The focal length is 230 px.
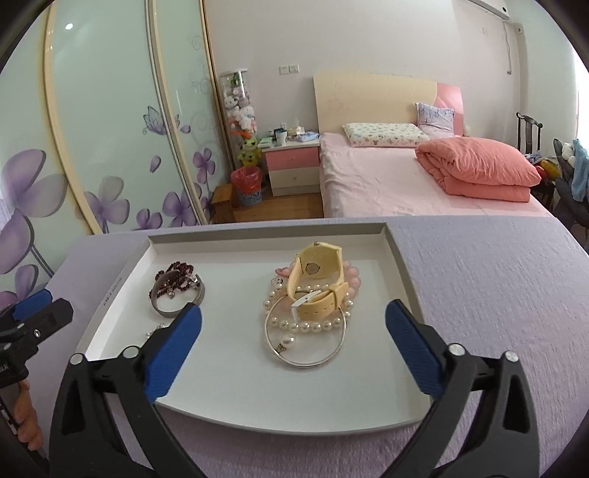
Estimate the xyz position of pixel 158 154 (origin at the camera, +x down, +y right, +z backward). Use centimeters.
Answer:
(-48.6, -78.0, -107.7)

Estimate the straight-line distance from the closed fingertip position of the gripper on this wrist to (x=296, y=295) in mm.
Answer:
58

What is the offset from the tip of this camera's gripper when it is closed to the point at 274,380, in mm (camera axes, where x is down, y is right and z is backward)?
(74, -16, -24)

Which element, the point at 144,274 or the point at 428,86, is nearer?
the point at 144,274

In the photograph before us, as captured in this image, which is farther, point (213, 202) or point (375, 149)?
point (213, 202)

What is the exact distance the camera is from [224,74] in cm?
152.5

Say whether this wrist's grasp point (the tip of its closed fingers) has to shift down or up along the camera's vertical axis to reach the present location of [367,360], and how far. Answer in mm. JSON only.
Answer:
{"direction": "down", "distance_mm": 61}

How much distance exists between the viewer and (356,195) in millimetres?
980

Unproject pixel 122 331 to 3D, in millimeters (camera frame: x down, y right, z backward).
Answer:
(108, -199, -192)

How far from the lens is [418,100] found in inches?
61.43

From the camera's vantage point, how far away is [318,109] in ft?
5.698

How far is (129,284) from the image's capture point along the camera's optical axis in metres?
0.237

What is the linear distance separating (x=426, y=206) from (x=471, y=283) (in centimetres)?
78.0

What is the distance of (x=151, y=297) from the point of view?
221 millimetres

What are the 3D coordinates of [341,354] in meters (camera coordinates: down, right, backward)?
(0.094, 0.039, -0.165)

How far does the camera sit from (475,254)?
0.224 meters

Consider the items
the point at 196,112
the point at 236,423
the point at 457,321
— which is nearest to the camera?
the point at 236,423

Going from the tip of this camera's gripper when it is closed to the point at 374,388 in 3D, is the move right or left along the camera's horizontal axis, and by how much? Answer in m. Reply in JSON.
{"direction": "right", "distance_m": 0.059}

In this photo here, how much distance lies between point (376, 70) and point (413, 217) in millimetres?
1970

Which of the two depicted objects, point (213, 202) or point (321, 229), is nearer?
point (321, 229)

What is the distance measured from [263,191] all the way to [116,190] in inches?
55.19

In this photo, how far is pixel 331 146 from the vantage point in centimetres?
156.1

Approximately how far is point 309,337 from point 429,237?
20.5 centimetres

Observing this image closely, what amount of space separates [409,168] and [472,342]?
1.267 meters

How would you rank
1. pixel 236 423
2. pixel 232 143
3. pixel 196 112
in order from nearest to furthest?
pixel 236 423 < pixel 196 112 < pixel 232 143

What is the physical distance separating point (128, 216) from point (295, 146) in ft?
4.300

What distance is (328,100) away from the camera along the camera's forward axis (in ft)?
5.517
